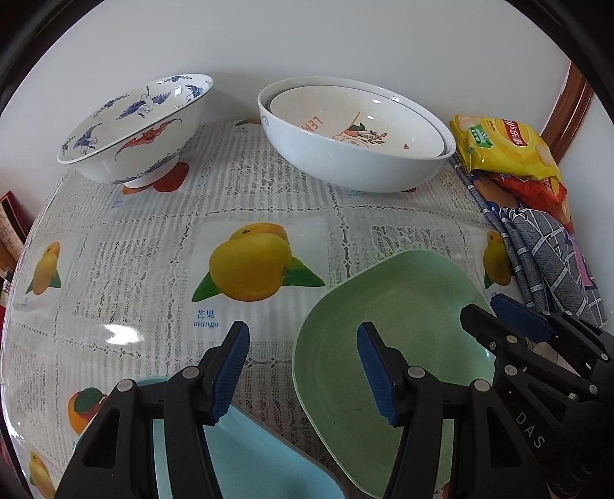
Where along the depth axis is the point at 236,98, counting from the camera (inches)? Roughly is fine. 10 inches
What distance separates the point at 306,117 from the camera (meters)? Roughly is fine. 0.24 meters
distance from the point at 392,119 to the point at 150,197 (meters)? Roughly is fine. 0.29 meters
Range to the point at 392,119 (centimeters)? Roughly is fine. 23 centimeters
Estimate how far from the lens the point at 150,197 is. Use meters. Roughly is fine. 0.19 meters
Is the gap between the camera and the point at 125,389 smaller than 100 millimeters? yes
